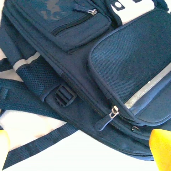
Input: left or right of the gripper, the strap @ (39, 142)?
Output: left
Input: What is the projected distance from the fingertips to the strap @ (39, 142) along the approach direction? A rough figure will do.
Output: approximately 12 centimetres
